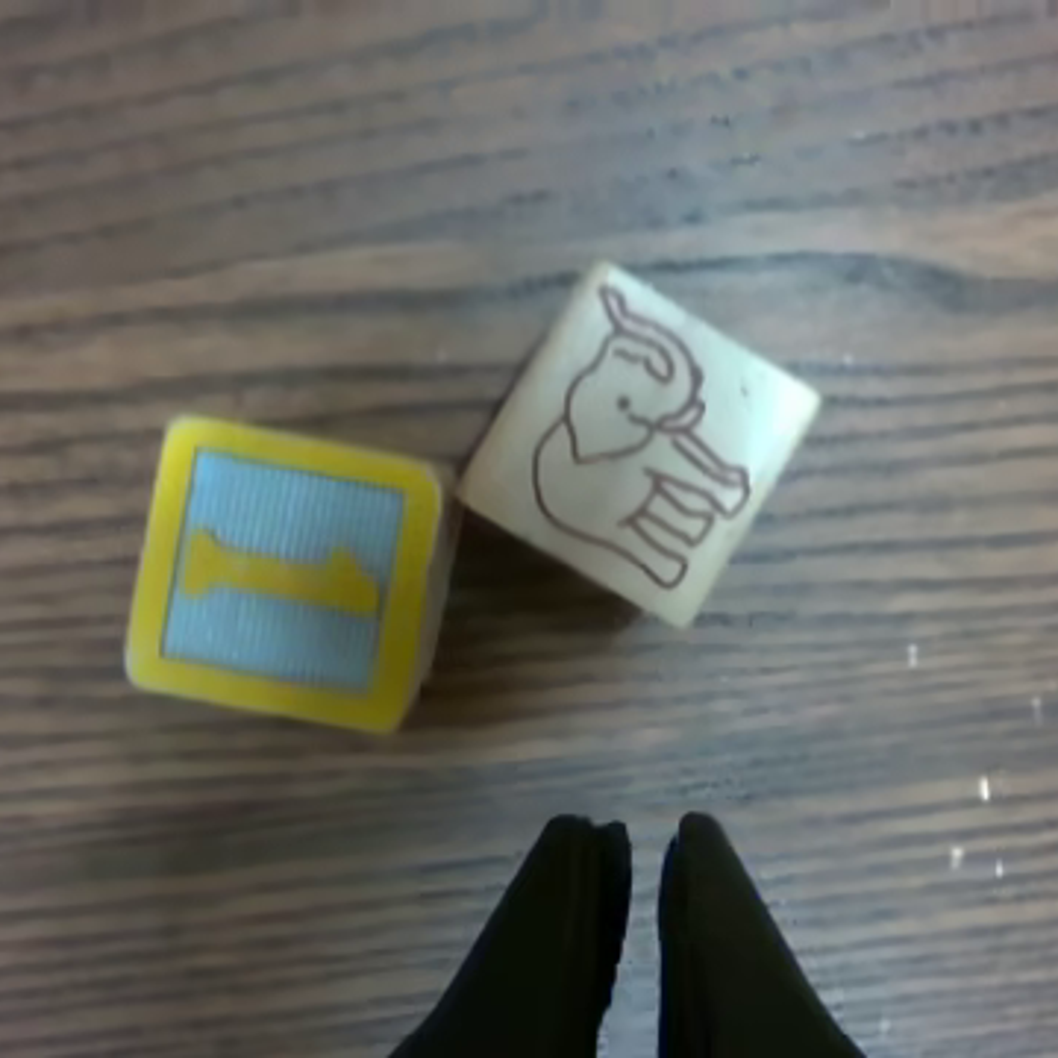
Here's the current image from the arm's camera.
Is the pale wooden cube @ (650,424) too wide to fit in a gripper that opens to 7cm?
(1) No
(2) Yes
1
select left or right: which way must the yellow-edged cube @ (304,527) move to be horizontally centred in the image?
(1) right
(2) left
1
What displacement of the pale wooden cube @ (650,424), in camera-frame left/right, up/down and forward/back, would make it coincide with the yellow-edged cube @ (304,527)?
(1) 3.7cm to the right, then 1.1cm down, then 0.1cm back
(2) 3.7cm to the left, then 1.1cm down, then 0.1cm back
2
